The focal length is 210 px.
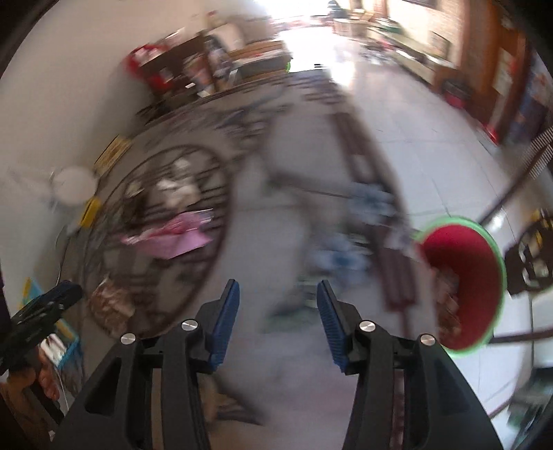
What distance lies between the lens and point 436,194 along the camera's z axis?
3.315ft

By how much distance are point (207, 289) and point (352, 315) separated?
0.216 meters

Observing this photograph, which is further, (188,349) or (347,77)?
(347,77)

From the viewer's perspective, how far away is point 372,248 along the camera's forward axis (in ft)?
0.767

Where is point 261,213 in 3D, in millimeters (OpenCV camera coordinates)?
(-21, -28, 292)

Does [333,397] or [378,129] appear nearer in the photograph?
[333,397]

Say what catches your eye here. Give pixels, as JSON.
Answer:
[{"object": "dark wooden chair", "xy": [532, 256]}]

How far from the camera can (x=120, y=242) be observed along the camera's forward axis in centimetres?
34.7

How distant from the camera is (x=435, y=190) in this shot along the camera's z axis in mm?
1022

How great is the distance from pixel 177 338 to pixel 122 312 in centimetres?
26.6

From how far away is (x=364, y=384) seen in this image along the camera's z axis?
4.8 centimetres

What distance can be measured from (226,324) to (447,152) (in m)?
1.777

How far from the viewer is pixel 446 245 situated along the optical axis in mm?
337

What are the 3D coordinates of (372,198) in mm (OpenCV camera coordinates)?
(129, -47, 262)

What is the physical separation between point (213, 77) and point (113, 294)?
96.1cm

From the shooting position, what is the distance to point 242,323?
23.1 cm

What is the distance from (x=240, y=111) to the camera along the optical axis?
17.19 inches
